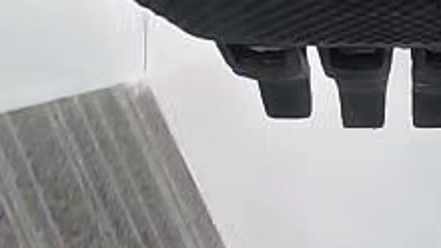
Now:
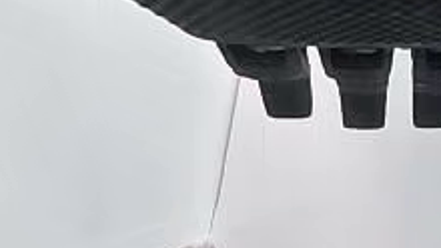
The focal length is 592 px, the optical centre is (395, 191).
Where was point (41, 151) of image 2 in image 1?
out of view
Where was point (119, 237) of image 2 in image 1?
[27, 50]
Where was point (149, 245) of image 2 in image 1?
[70, 71]
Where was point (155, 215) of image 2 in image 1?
[69, 28]
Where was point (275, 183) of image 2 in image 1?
out of view
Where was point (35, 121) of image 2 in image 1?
out of view
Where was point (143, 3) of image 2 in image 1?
on the gripper
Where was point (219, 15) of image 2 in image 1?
on the gripper
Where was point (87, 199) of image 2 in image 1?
out of view
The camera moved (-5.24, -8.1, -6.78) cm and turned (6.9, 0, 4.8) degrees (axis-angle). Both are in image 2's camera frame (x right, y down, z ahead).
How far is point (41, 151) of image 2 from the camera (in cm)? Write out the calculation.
In image 1: out of view, so can't triangulate
Depth by eye: about 43.4 cm
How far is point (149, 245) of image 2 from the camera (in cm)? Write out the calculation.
In image 1: (70, 71)
Lens distortion: small
With the camera's turn undone = (70, 71) rotated by (-6.9, 0, -4.8) degrees = (69, 171)
Parallax in x = 69 - 149 = -80 px
Pixels from centre = 69 - 395 = -326 px
Depth = (focal length * move right - pixels from centre * move ahead) / parallax = (592 * (-5.24) - (-326) * (-6.78)) / (-80) = (-3102.08 - 2210.28) / (-80) = -5312.36 / (-80) = 66.4 cm
